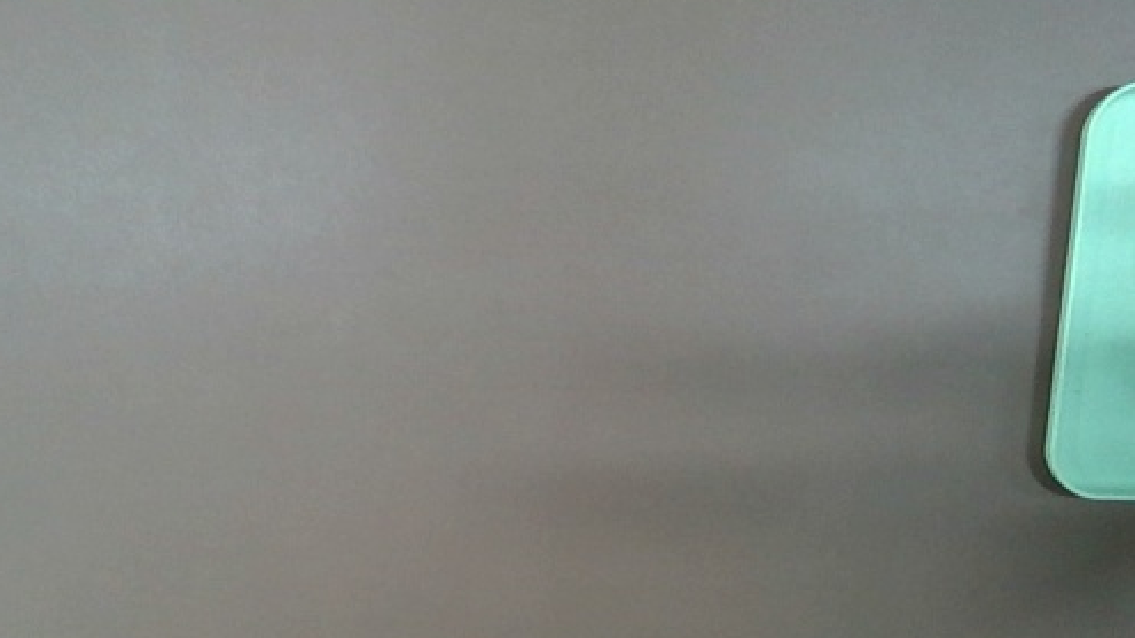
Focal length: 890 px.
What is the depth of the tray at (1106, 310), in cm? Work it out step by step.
Actual size ≈ 26.0 cm
Edge pixels: (1101, 97), (1101, 501)
Size in the image = 501 − 97 = 404 px
Depth = focal length × actual size / size in the image = 890 × 26.0 / 404 = 57.3 cm
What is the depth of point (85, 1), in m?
0.569
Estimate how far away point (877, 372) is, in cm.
58.2
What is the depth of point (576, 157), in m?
0.571
